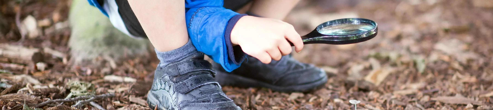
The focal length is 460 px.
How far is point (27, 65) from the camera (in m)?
0.81
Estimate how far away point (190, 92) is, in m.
0.61
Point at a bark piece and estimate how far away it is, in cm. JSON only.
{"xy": [456, 100], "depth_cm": 71.2}
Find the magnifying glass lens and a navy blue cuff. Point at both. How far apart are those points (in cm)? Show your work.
Magnifying glass lens: at (345, 28), depth ≈ 59.6 cm
Navy blue cuff: at (236, 49), depth ≈ 60.3 cm
Gap across the image ≈ 14.6 cm
Depth gap = 60.3 − 59.6 = 0.7 cm
Straight-line distance = √(gap across the image² + depth gap²) = √(14.6² + 0.7²) = 14.6 cm
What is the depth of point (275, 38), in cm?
54.5
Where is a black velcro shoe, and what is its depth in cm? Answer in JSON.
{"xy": [273, 75], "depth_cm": 77.7}
